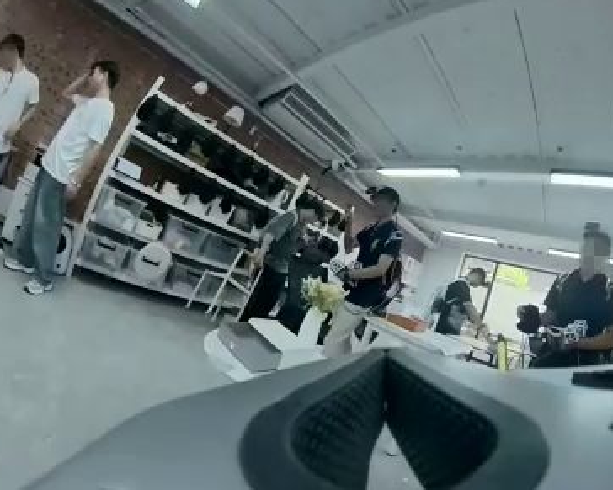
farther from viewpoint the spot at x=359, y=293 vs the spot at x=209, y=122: The spot at x=209, y=122
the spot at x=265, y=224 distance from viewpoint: 3.1 m
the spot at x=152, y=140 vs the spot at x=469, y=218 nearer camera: The spot at x=152, y=140
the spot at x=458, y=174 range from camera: 2.4 m
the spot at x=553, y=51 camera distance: 0.9 m
